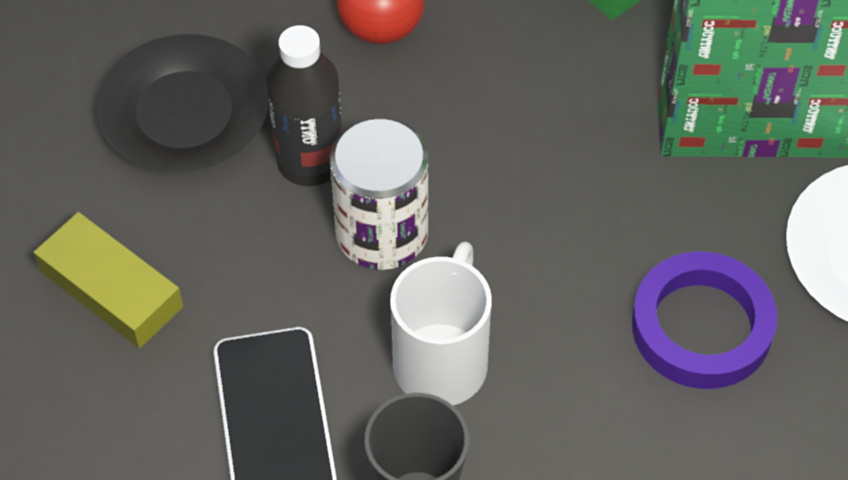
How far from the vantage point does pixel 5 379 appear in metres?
1.429

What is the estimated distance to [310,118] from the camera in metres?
1.447

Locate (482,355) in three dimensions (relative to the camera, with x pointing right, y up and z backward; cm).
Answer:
(4.3, -8.6, -138.4)

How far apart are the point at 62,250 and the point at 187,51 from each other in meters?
0.227

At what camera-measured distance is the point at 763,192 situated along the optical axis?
152.1cm

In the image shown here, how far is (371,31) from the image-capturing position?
156.3cm

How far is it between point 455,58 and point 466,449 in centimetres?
43.4

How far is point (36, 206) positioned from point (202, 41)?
20.4 centimetres

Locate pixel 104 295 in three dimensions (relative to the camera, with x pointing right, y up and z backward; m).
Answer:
(-0.246, -0.043, -1.435)

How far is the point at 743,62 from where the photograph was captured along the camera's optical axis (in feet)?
4.701

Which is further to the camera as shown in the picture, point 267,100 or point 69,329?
point 267,100

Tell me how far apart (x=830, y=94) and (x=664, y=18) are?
0.204m

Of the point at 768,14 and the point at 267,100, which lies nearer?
the point at 768,14

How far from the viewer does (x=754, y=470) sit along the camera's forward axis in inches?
54.59

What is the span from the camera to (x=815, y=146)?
152.5 centimetres

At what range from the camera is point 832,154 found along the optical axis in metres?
1.535
